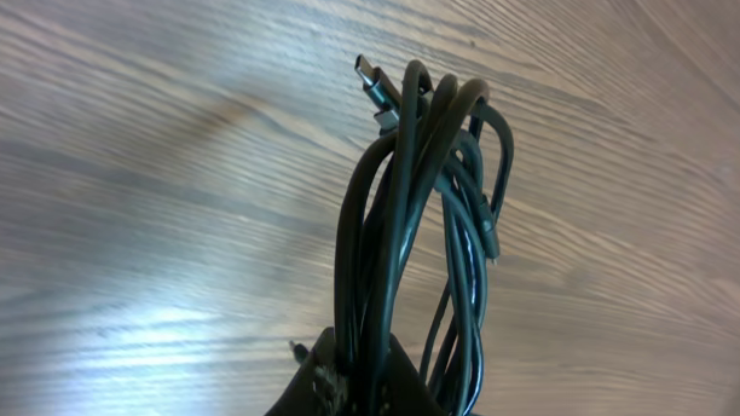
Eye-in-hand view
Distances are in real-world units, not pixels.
[INFO] distance the spot at (58, 375) to the spot at (651, 57): 59.2 cm
[INFO] distance the spot at (626, 243) to the spot at (645, 270): 6.2 cm
[INFO] distance the spot at (233, 290) to the spot at (553, 157): 32.1 cm
